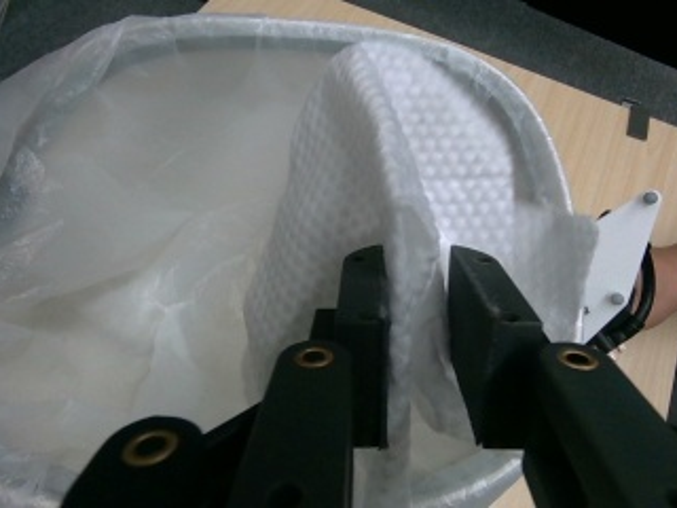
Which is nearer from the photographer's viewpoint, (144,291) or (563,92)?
(144,291)

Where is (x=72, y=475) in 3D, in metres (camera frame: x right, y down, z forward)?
(-0.068, 0.057, 0.123)

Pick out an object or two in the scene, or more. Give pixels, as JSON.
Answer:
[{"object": "thin clear plastic bag", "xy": [98, 242]}]

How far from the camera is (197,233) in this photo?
10.41 inches

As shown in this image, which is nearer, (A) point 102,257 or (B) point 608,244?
(A) point 102,257

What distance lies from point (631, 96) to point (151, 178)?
4.890ft

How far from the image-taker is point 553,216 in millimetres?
151

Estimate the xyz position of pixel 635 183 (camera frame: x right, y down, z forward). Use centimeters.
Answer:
(30.1, -7.2, 43.9)

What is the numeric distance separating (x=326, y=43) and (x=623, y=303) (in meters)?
0.191

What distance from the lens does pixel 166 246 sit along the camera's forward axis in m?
0.253

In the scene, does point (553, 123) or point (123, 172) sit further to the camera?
point (553, 123)

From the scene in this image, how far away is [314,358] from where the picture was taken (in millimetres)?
72

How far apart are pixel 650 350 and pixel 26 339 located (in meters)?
0.429

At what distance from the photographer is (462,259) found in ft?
0.313

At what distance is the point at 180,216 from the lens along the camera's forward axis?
25.4 centimetres

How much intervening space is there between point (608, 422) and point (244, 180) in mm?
226

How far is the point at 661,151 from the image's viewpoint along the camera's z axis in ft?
1.496

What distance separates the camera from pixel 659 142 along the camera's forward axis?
0.461 metres
